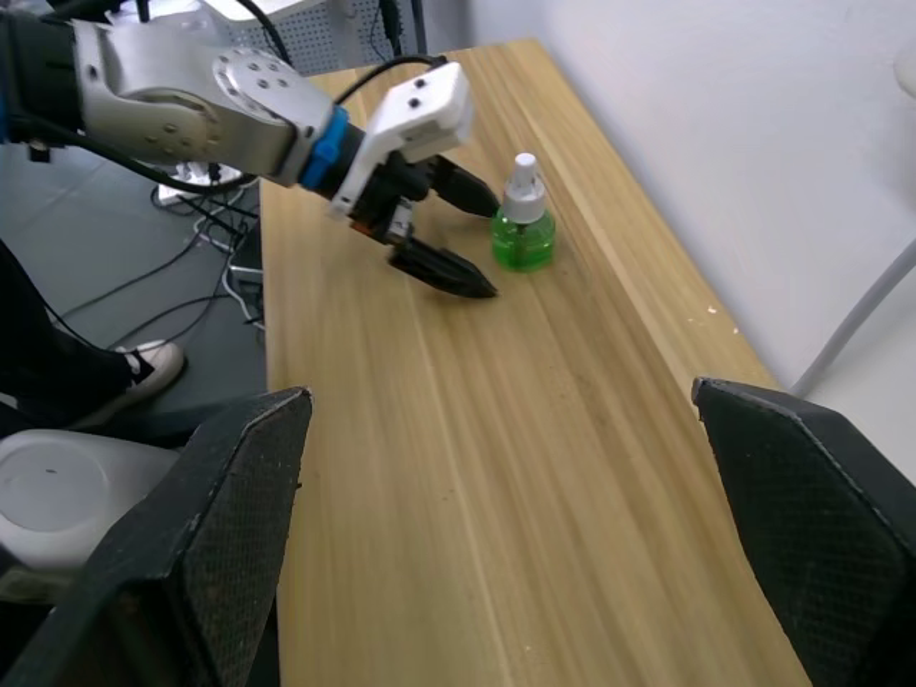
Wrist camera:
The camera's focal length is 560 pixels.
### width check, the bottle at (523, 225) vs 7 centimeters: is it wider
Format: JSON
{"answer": false}

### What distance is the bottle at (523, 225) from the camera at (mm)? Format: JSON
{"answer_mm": 364}

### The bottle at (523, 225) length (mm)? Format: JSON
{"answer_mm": 77}

